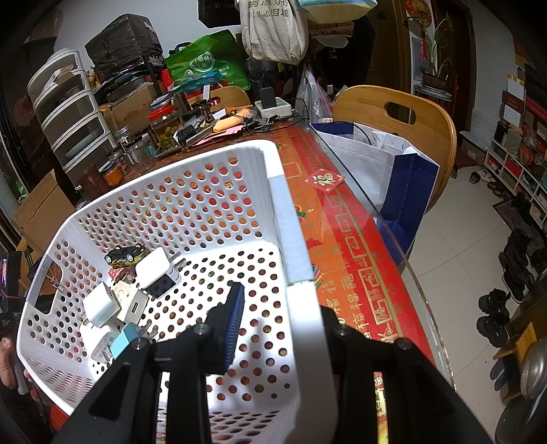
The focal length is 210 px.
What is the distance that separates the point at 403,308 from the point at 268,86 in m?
1.135

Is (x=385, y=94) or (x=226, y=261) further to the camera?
(x=385, y=94)

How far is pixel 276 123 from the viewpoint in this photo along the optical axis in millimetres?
535

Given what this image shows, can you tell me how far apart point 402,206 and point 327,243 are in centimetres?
32.7

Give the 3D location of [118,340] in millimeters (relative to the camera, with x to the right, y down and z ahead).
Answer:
(-154, 106, 150)

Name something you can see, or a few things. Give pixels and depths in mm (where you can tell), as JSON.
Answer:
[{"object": "light blue plug", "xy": [125, 340]}, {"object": "wooden chair", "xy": [396, 115], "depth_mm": 1289}]

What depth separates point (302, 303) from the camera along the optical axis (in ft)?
0.223

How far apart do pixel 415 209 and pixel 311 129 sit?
321mm

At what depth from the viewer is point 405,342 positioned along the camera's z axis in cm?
6.7

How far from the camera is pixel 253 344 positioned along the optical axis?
0.166 m

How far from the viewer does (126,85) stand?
62.7 centimetres

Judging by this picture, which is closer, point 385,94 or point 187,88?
point 385,94

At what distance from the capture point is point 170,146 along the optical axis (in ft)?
1.812

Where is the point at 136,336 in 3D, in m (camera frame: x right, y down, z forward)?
(-0.134, 0.101, 0.159)

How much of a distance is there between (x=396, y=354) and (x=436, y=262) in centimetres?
125.4

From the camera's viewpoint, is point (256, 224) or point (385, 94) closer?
point (256, 224)

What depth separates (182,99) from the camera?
552 mm

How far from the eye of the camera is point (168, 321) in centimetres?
19.3
